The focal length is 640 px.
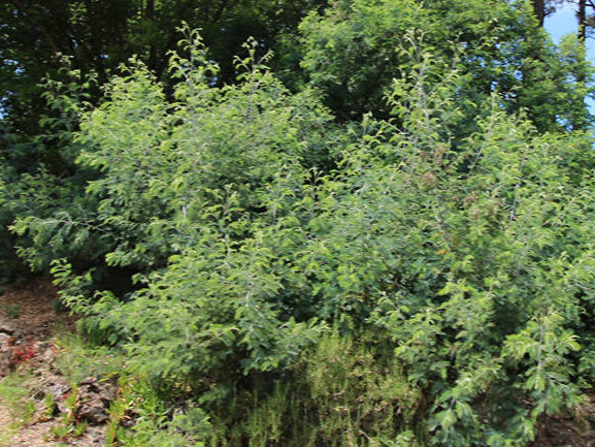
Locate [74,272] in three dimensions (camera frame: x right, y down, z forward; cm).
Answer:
(-224, 48, 686)

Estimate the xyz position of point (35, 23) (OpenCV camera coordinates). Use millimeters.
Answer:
(-3433, -2663, 8749)

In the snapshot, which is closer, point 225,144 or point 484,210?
point 484,210

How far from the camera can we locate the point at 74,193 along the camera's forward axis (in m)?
6.93

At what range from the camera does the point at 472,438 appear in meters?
3.99

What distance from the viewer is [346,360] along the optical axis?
4.34 metres

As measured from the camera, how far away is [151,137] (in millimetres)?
5473

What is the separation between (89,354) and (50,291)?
6.64ft

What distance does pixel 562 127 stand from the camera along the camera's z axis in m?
8.05

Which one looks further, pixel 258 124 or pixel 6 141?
pixel 6 141

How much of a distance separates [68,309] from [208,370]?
3.02 metres

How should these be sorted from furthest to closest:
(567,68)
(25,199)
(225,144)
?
(567,68) → (25,199) → (225,144)

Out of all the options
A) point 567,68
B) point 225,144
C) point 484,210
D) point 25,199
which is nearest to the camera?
point 484,210

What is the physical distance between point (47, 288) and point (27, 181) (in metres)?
1.25

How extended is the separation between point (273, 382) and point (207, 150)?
6.29ft

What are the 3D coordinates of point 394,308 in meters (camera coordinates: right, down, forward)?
(0.67, 0.57, 4.37)

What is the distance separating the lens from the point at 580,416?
4.85 metres

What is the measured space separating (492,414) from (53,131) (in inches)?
266

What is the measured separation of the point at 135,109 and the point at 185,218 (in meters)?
1.43

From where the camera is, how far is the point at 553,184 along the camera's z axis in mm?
4841

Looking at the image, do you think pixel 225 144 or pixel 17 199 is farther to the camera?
pixel 17 199

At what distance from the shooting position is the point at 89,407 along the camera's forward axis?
5386 millimetres

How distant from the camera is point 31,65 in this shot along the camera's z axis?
892 cm
